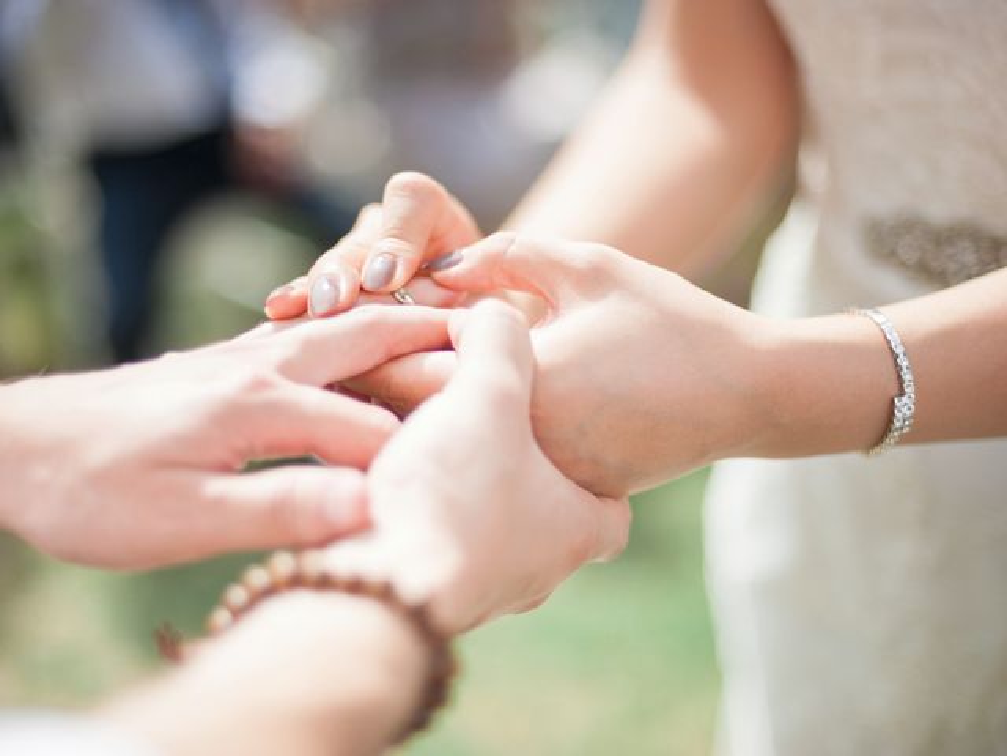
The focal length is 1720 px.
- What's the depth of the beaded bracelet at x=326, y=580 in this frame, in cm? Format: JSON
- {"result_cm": 51.6}
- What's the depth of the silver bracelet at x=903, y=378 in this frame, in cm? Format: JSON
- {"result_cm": 62.2}
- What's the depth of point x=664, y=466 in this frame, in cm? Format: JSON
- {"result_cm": 63.9}
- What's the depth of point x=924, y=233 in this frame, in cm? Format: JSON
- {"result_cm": 71.6}
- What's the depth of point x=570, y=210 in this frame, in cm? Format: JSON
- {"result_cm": 74.6}
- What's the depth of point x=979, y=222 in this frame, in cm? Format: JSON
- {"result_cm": 69.7}
